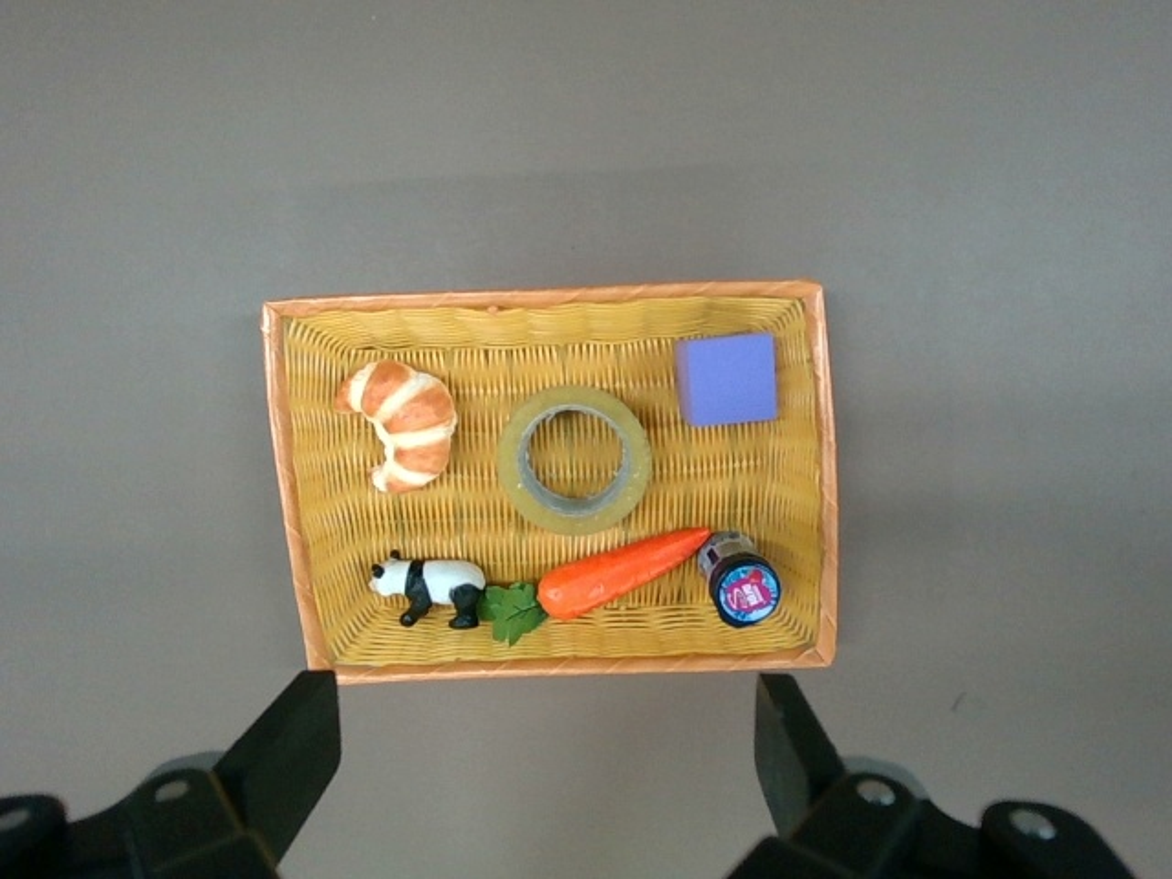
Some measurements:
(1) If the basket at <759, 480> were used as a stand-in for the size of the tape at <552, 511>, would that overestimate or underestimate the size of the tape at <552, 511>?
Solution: overestimate
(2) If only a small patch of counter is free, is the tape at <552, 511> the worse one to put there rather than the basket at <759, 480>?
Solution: no
